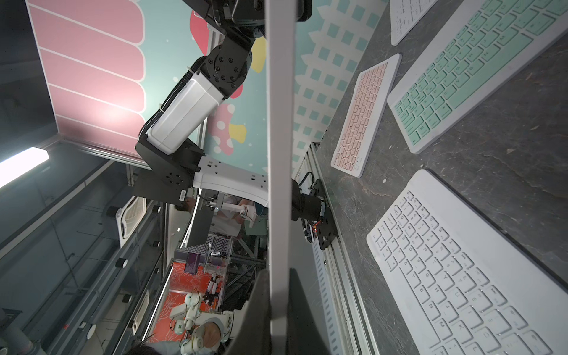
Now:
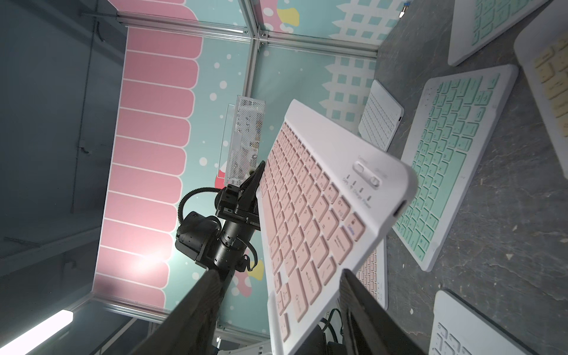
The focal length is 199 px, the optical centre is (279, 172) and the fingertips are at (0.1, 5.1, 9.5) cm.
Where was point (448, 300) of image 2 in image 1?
[426, 176]
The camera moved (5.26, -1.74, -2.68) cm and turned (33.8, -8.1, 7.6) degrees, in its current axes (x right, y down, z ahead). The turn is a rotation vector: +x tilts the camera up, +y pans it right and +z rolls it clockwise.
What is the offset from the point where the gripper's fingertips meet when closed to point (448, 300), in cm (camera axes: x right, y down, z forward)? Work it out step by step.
Match in image 1: (426, 176)
Lens distortion: small
With the camera's turn undone = (426, 176) rotated by (-33.8, 8.1, -7.6) degrees = (520, 290)
Shift in x = 520 - 448 = 72 px
Pixels from centre = 520 - 279 = 241 px
Depth = (focal length × move right - pixels from centre × move ahead) / shift = (199 × 5.26 - 241 × (-2.68)) / 72 = (1046.74 - (-645.88)) / 72 = 1692.62 / 72 = 23.5 cm
Right of the camera ≈ 20.0 cm
Down from the camera ≈ 14.2 cm
Offset = (right, down, depth) - fingertips = (20.0, 14.2, 23.5) - (0.1, 5.1, 9.5) = (19.9, 9.1, 14.0) cm
Between the fingers? no
